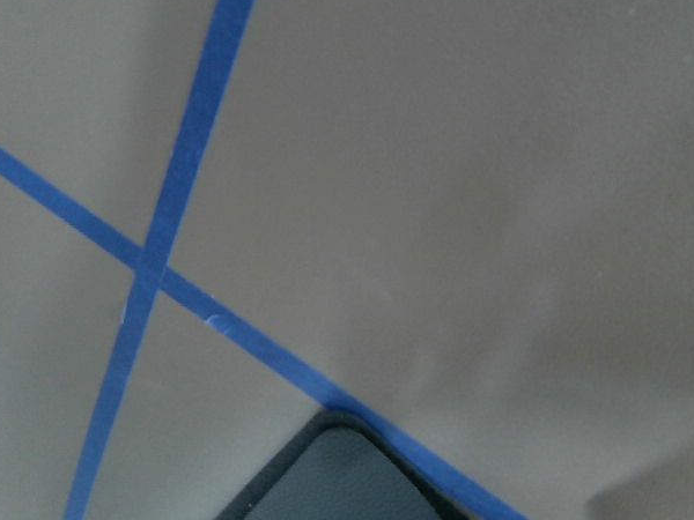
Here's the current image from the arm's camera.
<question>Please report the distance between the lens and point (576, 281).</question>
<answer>Roughly 13.0 cm.</answer>
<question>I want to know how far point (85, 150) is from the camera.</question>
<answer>17.7 cm from the camera.</answer>
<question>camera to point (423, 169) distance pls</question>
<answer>It's 13.5 cm away.</answer>
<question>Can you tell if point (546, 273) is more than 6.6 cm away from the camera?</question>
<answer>Yes.</answer>
